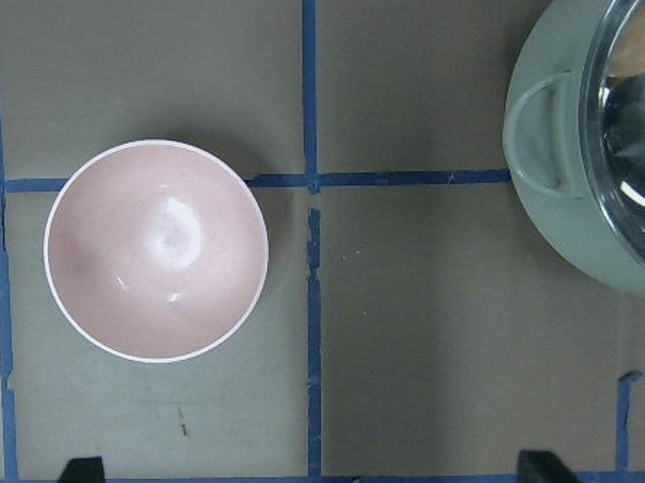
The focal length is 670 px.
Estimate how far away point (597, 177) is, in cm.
37.7
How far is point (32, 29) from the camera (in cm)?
50.1
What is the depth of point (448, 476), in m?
0.529
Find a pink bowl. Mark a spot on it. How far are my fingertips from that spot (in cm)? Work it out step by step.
Where the fingertips would meet: pixel (306, 473), depth ≈ 16.0 cm
Pink bowl: pixel (157, 250), depth ≈ 50.7 cm
Ahead = object depth - fingertip depth = 50.7 - 16.0 = 34.7 cm
Right of the fingertips ≈ -8.5 cm
Down from the fingertips ≈ -4.4 cm
Total distance = √(ahead² + right² + down²) = √(34.7² + (-8.5)² + (-4.4)²) = 36.0 cm
